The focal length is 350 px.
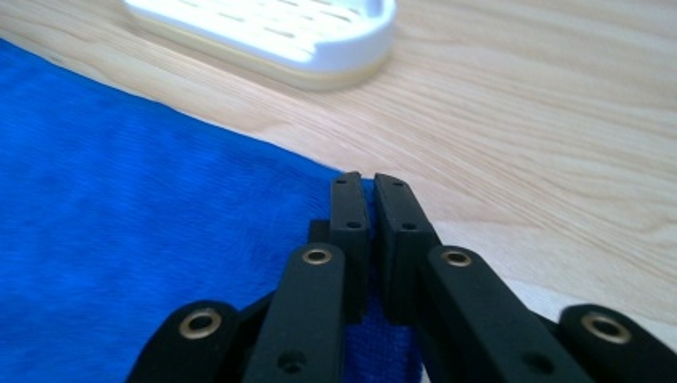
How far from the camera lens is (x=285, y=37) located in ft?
0.545

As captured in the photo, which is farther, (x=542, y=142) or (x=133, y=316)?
(x=542, y=142)

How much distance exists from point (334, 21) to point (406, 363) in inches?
6.43

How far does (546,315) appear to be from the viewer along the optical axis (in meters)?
0.107

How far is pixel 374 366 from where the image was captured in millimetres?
78

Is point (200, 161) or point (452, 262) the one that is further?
point (200, 161)

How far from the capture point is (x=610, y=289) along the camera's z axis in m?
0.110

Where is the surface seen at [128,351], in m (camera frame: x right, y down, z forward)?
(-0.051, 0.039, 0.084)

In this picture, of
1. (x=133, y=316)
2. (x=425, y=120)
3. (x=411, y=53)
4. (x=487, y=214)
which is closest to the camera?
(x=133, y=316)

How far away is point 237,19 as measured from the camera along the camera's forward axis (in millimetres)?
179

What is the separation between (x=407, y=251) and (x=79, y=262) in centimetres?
9.6

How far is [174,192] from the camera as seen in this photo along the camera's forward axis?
0.435 feet

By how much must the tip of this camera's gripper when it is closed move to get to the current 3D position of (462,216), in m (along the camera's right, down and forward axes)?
(0.037, 0.003, 0.014)

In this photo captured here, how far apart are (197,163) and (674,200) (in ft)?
0.598

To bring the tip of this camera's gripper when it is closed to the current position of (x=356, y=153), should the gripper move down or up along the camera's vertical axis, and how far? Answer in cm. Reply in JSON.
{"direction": "up", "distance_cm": 2.2}

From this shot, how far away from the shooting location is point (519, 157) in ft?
0.464

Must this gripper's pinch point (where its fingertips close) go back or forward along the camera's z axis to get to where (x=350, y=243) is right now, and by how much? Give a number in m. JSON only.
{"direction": "back", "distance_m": 0.035}

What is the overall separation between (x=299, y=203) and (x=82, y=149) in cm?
10.3

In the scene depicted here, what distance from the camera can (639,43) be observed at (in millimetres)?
183

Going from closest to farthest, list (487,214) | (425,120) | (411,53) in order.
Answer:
(487,214)
(425,120)
(411,53)

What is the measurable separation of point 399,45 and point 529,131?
0.081 m

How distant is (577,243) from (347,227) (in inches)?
3.58

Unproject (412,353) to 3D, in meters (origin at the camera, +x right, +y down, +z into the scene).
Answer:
(0.017, 0.037, 0.079)

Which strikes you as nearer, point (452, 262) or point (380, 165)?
point (452, 262)

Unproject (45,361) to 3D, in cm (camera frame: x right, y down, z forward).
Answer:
(-6.9, 4.0, 8.2)

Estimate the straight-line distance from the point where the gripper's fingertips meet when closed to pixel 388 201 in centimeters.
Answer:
2.4

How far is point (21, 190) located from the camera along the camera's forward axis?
13.4cm
